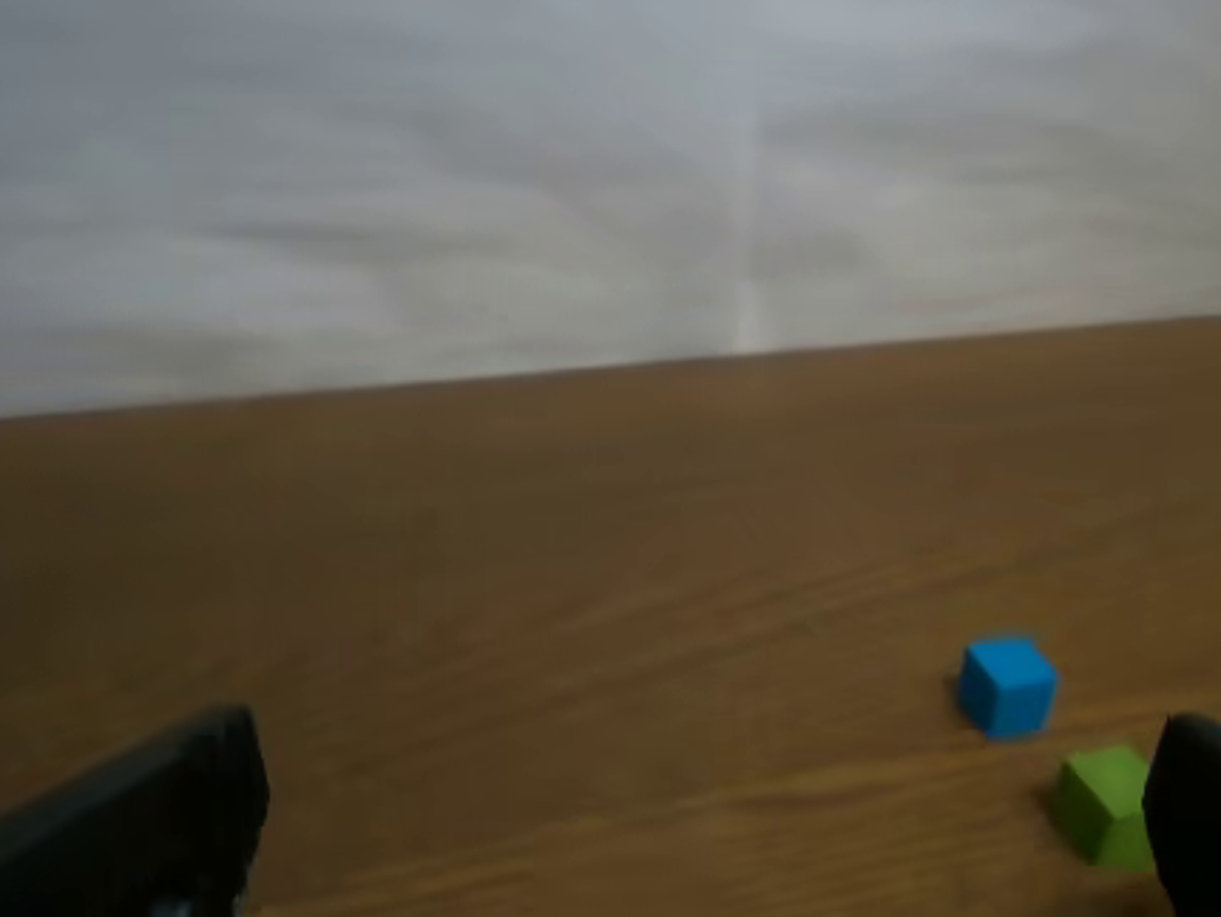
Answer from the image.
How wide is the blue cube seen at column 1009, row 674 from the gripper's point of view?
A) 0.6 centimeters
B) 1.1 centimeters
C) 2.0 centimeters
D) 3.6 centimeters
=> D
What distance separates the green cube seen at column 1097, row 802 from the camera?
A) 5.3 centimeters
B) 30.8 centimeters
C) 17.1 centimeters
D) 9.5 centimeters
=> B
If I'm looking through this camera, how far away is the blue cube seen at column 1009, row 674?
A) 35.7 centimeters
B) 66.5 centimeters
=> A
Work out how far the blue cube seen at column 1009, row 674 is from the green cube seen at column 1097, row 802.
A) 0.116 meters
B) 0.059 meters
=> B
